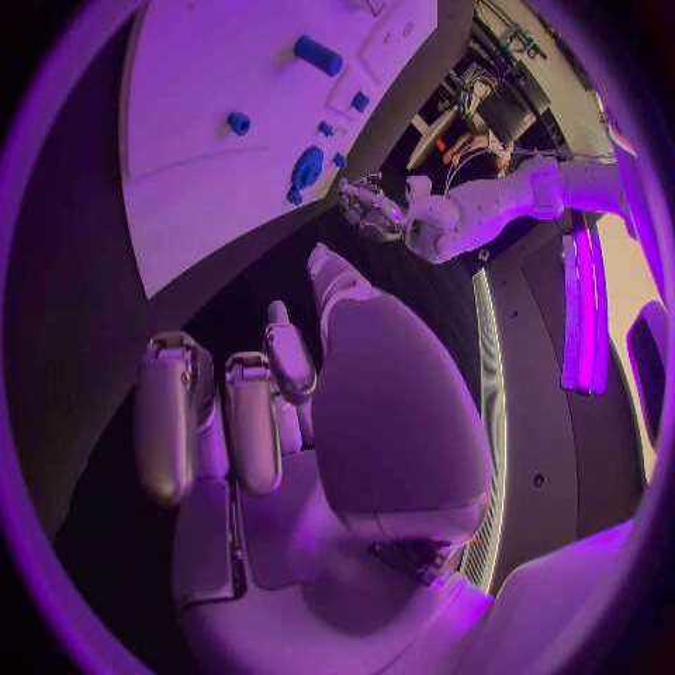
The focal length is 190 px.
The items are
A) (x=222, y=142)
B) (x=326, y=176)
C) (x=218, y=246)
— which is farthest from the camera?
(x=326, y=176)

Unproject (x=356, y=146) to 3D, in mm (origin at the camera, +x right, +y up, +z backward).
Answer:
(53, 331, -333)

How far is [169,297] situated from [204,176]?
5.36 inches

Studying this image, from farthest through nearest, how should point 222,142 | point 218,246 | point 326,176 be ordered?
1. point 326,176
2. point 218,246
3. point 222,142

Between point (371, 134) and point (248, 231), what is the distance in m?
0.34

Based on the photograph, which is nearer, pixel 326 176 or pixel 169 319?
pixel 169 319

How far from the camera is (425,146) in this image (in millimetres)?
1138

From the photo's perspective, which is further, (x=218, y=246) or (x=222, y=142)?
(x=218, y=246)

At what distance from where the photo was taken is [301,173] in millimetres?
235

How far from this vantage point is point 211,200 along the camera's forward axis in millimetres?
144

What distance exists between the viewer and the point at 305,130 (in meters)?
0.18

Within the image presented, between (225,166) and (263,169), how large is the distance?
60 mm

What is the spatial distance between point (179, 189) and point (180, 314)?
170mm

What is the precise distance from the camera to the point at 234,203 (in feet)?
0.58

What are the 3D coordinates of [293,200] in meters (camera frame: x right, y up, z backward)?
(-0.061, 0.173, -0.267)

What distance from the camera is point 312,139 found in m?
0.21

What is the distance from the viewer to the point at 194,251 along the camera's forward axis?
168mm

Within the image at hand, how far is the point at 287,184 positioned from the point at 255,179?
3.13 inches

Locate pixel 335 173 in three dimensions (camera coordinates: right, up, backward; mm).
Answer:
(7, 282, -352)

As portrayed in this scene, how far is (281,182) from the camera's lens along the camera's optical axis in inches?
8.91

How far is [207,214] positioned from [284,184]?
12.9 cm

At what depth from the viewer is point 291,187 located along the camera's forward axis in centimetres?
25.6
